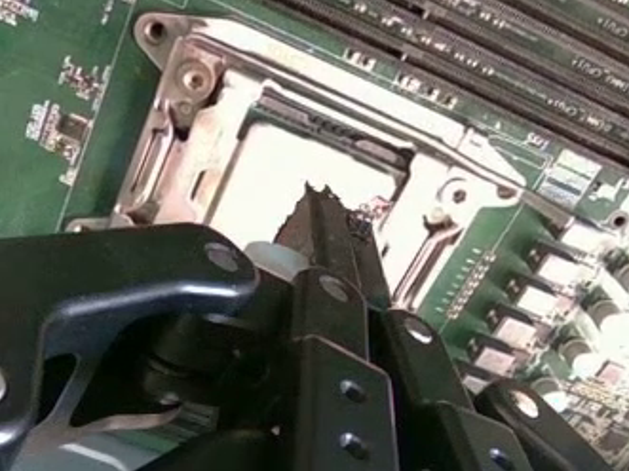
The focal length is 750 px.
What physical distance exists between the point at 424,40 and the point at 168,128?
0.205 feet

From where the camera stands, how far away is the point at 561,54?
18.1 centimetres

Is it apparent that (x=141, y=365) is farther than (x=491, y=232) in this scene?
No

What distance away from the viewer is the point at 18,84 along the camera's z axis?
0.178 meters

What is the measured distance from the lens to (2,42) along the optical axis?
17.4 cm

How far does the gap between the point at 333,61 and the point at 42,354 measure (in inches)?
4.71

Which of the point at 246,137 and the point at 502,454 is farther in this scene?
the point at 246,137

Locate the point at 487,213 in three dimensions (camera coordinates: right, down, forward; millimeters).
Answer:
(44, -5, 198)

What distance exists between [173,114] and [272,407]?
10.2 cm

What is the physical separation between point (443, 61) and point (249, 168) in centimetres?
5.1

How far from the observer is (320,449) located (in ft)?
0.259

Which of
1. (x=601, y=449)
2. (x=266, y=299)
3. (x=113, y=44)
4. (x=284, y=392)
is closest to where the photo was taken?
(x=284, y=392)

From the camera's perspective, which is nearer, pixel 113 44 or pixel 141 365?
pixel 141 365

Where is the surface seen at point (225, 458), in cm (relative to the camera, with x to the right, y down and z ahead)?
(-1.0, 2.5, 8.1)

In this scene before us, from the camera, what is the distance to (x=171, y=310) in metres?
0.102

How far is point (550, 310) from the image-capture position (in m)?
0.210

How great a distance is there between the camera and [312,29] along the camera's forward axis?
175 mm

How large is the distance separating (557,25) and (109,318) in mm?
129

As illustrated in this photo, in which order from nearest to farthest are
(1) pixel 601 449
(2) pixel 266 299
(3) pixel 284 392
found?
1. (3) pixel 284 392
2. (2) pixel 266 299
3. (1) pixel 601 449

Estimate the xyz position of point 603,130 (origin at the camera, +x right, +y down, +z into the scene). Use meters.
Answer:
(0.070, -0.025, 0.189)

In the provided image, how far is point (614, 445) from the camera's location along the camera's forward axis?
0.759ft

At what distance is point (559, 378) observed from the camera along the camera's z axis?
8.66 inches
